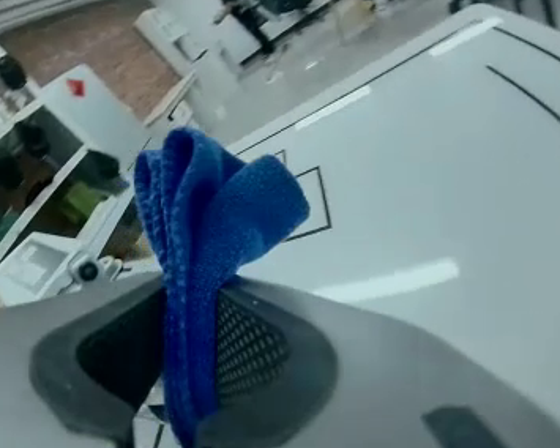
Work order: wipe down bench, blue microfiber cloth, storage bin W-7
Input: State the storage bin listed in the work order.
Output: W-7
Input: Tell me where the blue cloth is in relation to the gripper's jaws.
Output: The blue cloth is held between the gripper's jaws.
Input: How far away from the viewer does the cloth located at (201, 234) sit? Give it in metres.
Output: 0.10 m
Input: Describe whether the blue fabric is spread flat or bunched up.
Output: Bunched up and folded
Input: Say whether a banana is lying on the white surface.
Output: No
